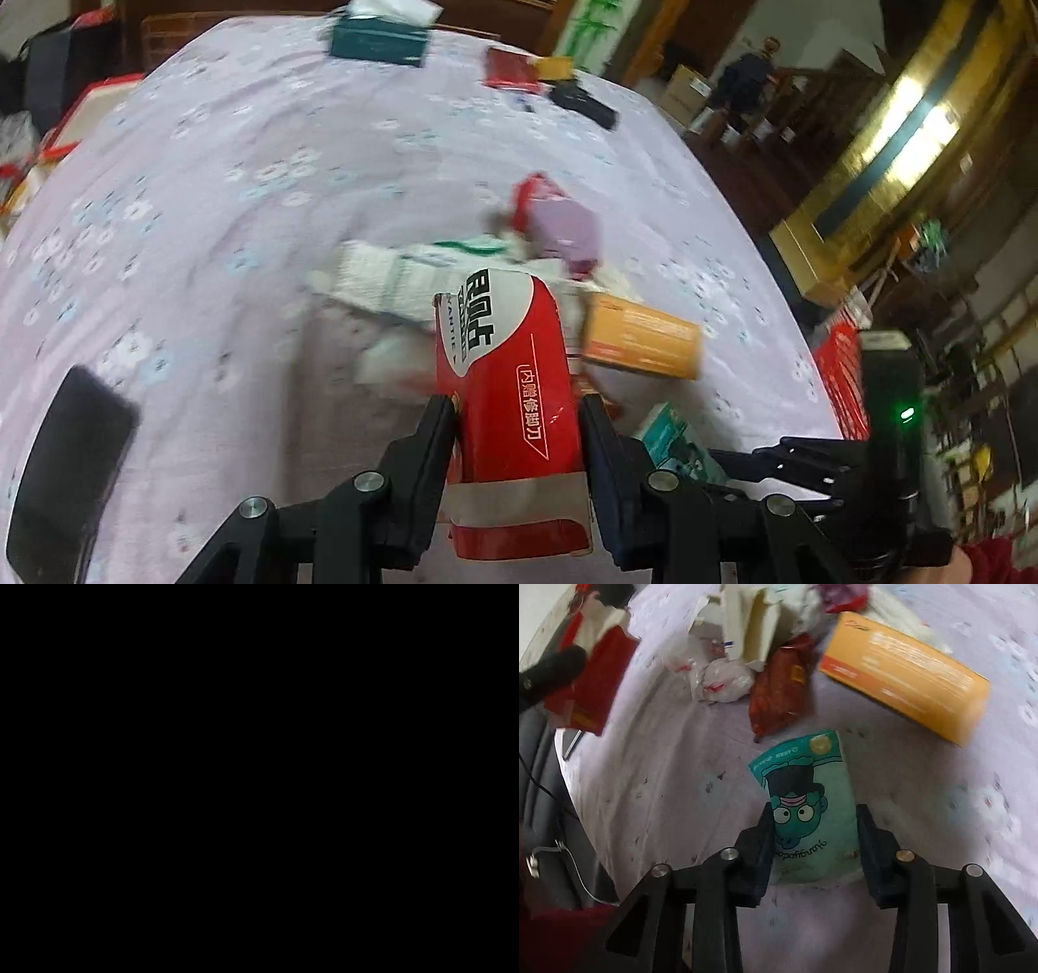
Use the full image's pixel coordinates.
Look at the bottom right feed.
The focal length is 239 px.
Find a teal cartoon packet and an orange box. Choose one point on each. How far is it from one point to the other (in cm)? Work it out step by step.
Teal cartoon packet: pixel (811, 790), depth ~ 10.1 cm
Orange box: pixel (904, 673), depth ~ 11.7 cm
Difference in the image plane ~ 7.6 cm
Depth difference = 11.7 - 10.1 = 1.6 cm
Total distance = sqrt(difference in the image plane**2 + depth difference**2) = sqrt(7.6**2 + 1.6**2) = 7.8 cm
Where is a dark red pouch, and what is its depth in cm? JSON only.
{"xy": [780, 681], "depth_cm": 13.9}
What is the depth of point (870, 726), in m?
0.143
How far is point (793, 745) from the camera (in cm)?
10.7
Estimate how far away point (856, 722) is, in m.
0.145
